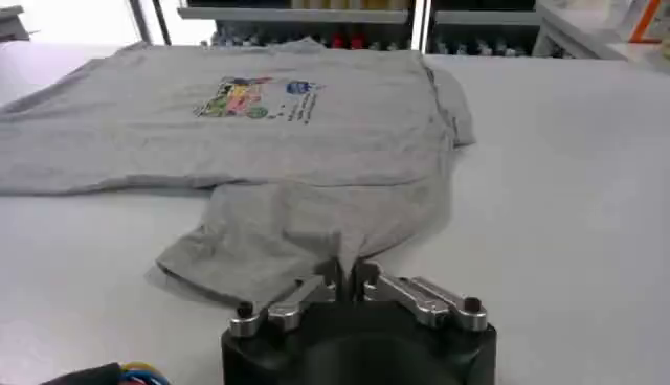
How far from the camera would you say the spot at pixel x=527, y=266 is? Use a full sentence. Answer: The distance between the lens and the spot at pixel x=527, y=266 is 22.8 cm.
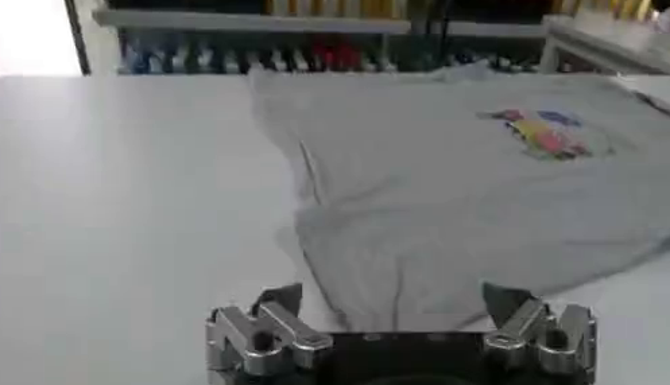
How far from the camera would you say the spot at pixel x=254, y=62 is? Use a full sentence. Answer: The distance between the lens and the spot at pixel x=254, y=62 is 142.2 cm.
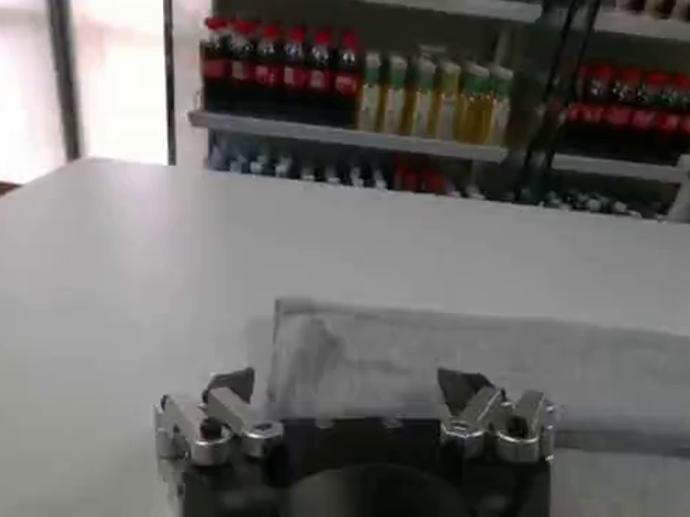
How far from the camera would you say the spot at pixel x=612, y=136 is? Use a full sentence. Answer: The distance between the lens and the spot at pixel x=612, y=136 is 137.2 cm.
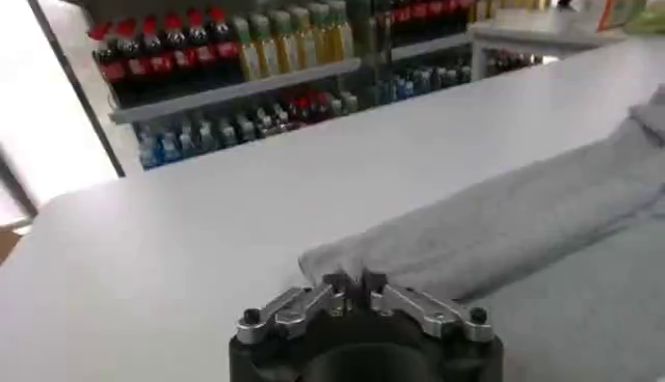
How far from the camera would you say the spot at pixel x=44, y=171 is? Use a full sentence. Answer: The distance between the lens and the spot at pixel x=44, y=171 is 165.4 cm.
